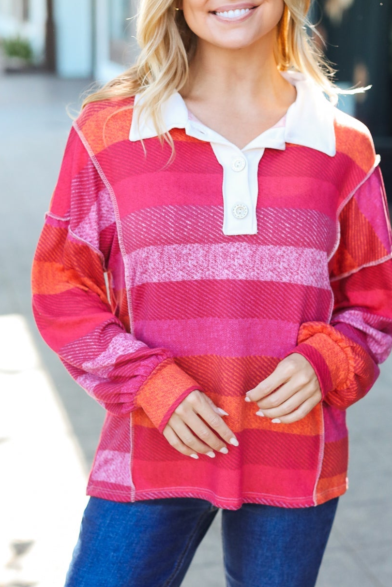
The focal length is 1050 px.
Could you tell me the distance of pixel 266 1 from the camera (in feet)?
6.68

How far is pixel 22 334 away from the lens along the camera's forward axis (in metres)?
6.17

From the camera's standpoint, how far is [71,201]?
1996mm

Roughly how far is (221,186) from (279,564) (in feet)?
2.41

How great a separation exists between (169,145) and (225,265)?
252 mm

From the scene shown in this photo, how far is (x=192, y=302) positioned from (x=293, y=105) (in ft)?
1.50

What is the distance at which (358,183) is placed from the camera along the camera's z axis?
81.8 inches

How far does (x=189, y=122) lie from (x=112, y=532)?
0.78m

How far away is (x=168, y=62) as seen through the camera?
2.07m

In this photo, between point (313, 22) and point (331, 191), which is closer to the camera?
point (331, 191)

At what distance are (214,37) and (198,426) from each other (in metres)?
0.75

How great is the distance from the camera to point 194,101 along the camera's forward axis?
2.09m

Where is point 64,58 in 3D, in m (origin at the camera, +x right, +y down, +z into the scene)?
(-2.78, -4.98, 22.28)

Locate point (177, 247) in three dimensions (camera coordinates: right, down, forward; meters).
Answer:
(-0.03, -0.09, 1.95)

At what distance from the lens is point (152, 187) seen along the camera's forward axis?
1.97 m

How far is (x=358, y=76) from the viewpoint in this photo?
393 inches

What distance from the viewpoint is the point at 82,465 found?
14.5 ft

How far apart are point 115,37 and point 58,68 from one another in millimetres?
3185

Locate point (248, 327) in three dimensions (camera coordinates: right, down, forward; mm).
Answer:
(98, 64, 1964)

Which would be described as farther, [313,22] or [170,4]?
[313,22]
